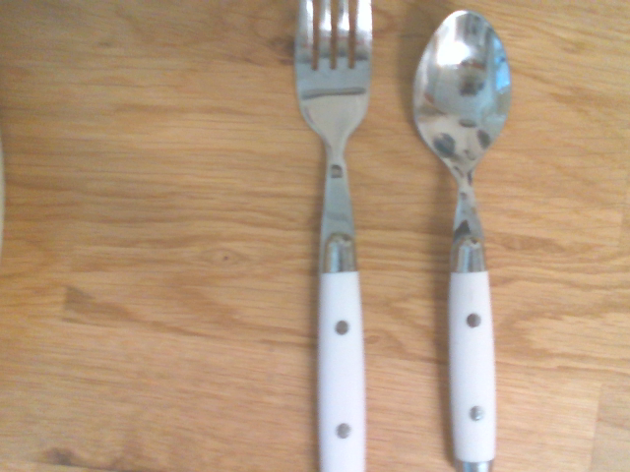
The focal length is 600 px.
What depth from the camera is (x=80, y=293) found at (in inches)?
8.46

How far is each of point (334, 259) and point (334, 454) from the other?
2.56 inches

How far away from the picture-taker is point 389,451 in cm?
21.7

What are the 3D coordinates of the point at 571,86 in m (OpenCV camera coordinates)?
(0.095, -0.054, 0.223)

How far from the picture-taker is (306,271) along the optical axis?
217 mm

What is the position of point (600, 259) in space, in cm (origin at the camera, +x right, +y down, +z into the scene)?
(10.4, 1.1, 22.1)

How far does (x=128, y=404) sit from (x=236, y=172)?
0.09 metres

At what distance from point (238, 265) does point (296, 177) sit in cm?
3.8

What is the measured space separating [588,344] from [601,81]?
3.84 inches

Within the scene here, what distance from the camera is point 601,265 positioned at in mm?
221

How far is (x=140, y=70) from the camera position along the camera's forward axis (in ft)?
0.71

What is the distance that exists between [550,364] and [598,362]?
0.02 meters

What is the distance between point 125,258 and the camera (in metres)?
0.22

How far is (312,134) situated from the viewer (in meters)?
0.22

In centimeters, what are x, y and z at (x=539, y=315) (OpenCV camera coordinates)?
(8.2, 3.1, 21.9)

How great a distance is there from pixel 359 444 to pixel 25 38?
0.606 ft

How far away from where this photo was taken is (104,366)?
215 mm

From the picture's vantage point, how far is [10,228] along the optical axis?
0.704 feet
